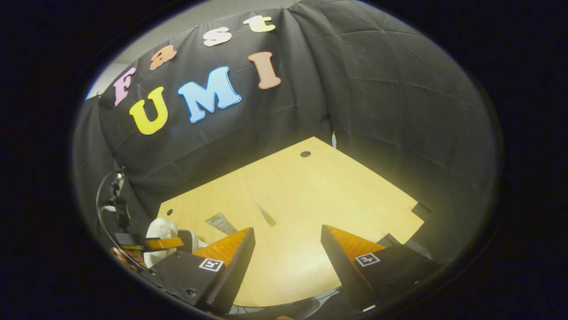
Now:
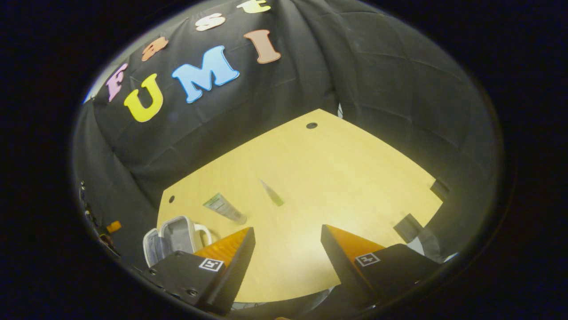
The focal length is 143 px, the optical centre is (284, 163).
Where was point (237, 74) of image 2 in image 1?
[239, 98]
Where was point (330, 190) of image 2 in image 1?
[318, 213]
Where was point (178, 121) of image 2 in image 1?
[181, 139]
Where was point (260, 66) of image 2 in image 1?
[261, 91]
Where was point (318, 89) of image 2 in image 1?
[314, 117]
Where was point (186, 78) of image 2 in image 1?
[191, 97]
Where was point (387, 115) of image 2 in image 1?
[377, 142]
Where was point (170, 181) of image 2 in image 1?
[169, 195]
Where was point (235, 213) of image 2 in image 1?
[233, 230]
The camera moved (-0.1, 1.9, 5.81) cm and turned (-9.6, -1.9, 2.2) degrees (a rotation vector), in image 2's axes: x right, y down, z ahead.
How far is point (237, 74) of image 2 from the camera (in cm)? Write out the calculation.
Same point in image 1: (239, 98)
Lens distortion: too large to triangulate
Depth by eye ≈ 69.4 cm
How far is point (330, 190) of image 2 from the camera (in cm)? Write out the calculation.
Same point in image 1: (318, 213)
Lens distortion: too large to triangulate
Depth by eye ≈ 36.5 cm
